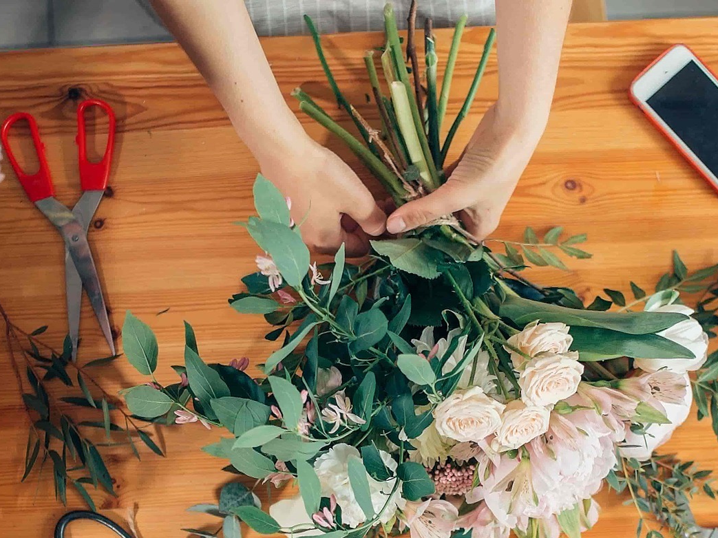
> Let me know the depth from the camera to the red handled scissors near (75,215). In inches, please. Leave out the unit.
30.9
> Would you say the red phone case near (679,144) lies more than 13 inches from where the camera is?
Yes
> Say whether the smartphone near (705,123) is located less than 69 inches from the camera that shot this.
Yes
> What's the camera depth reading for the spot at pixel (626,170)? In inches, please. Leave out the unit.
31.7
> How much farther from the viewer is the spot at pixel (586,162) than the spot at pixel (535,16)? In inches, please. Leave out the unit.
6.1
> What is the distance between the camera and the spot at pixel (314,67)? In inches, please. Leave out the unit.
31.3
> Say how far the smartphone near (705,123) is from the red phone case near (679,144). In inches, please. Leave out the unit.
1.2
